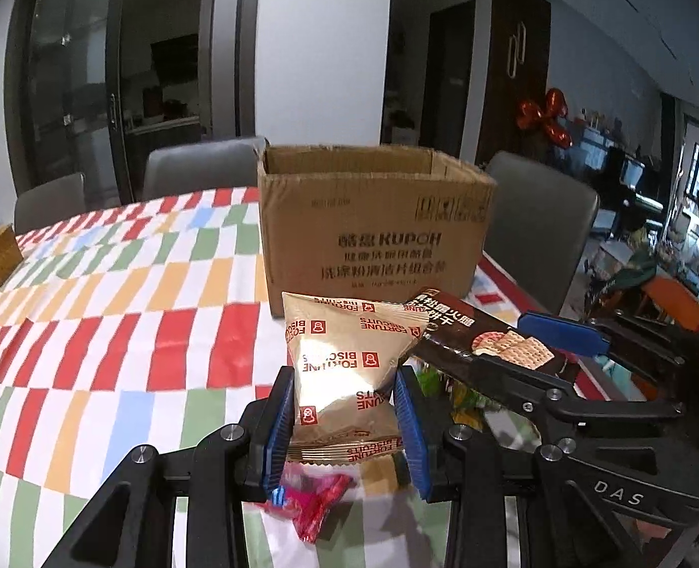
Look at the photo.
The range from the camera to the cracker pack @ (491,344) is 15.4 cm.
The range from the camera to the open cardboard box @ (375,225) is 27.5 cm.
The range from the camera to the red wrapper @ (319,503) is 15.3 cm.
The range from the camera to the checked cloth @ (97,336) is 26.7 cm.
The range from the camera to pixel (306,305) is 12.8 cm.
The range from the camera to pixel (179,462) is 6.5 cm.
